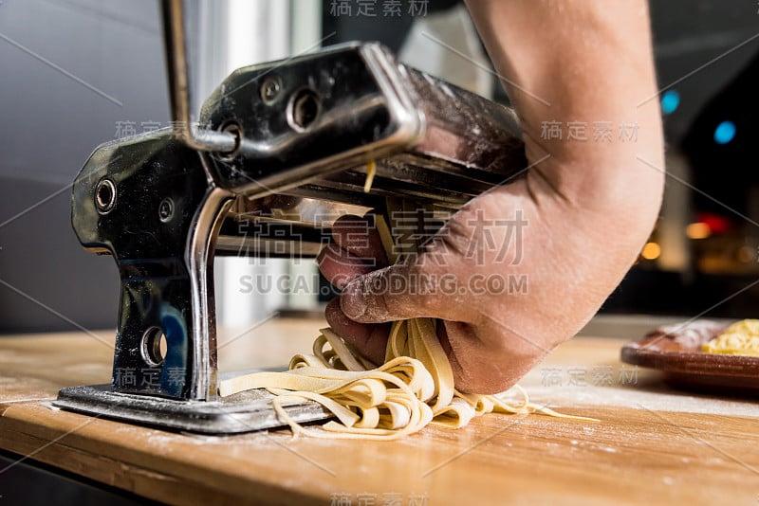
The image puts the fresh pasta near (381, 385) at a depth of 467 mm.
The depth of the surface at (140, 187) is 497 mm.
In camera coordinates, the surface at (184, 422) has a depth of 444 mm.
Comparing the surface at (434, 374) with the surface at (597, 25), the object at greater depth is the surface at (434, 374).
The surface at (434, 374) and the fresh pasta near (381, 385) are 33 mm apart.
